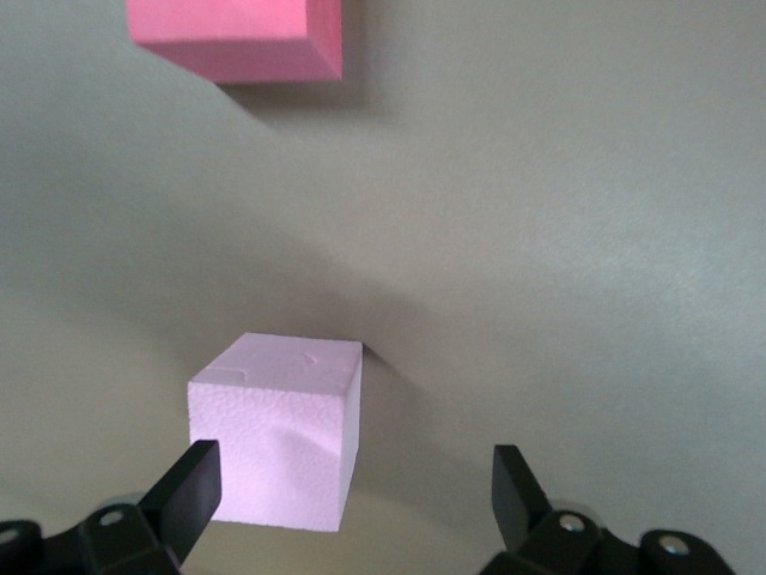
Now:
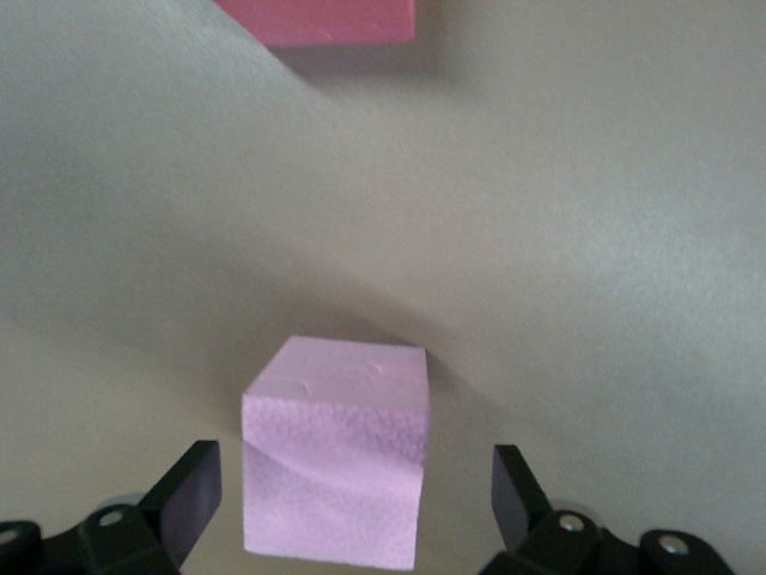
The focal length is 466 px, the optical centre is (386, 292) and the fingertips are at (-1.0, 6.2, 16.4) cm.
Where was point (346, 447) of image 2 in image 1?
[276, 425]
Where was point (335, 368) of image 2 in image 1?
[276, 359]
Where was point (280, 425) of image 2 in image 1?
[220, 407]
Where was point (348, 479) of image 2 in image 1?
[278, 452]
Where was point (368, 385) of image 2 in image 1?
[299, 373]
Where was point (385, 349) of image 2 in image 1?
[326, 343]
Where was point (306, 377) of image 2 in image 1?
[247, 367]
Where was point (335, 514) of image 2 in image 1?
[268, 483]
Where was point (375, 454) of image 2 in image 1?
[300, 431]
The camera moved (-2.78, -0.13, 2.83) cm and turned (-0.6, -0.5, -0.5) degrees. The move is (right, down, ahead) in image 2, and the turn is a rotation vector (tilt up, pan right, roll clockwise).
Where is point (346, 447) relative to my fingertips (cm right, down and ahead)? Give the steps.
Same point in image 1: (276, 425)
Lens distortion: small
Corrected for the turn = (276, 425) rotated by (0.6, 0.5, 0.5) degrees = (279, 419)
Shift in x = 279 − 346 = -67 px
Pixels from centre = 279 − 386 = -107 px
Depth = (focal length × move right − pixels from centre × move ahead) / shift = (466 × (-2.78) − (-107) × 2.83) / (-67) = (-1295.48 − (-302.81)) / (-67) = -992.67 / (-67) = 14.8 cm
Right of the camera = (x − centre x) × depth / focal length = (346 − 386) × 14.8 / 466 = -1.3 cm
Down from the camera = (y − centre y) × depth / focal length = (447 − 292) × 14.8 / 466 = 4.9 cm
From the fingertips = (right, down, depth) − fingertips = (-1.3, 4.9, 14.8) − (-1.0, 6.2, 16.4) = (-0.3, -1.3, -1.6) cm
If I closed now, would that point be between the fingertips? maybe
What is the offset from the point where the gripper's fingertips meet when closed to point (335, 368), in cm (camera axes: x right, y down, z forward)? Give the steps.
Same point in image 1: (276, 359)
Lens distortion: small
Corrected for the turn = (276, 359) rotated by (0.6, 0.5, 0.5) degrees = (280, 353)
Shift in x = 280 − 335 = -55 px
Pixels from centre = 280 − 386 = -106 px
Depth = (focal length × move right − pixels from centre × move ahead) / shift = (466 × (-2.78) − (-106) × 2.83) / (-55) = (-1295.48 − (-299.98)) / (-55) = -995.5 / (-55) = 18.1 cm
Right of the camera = (x − centre x) × depth / focal length = (335 − 386) × 18.1 / 466 = -2.0 cm
Down from the camera = (y − centre y) × depth / focal length = (368 − 292) × 18.1 / 466 = 3.0 cm
From the fingertips = (right, down, depth) − fingertips = (-2.0, 3.0, 18.1) − (-1.0, 6.2, 16.4) = (-1.0, -3.2, 1.7) cm
If I closed now, would that point be between the fingertips? no
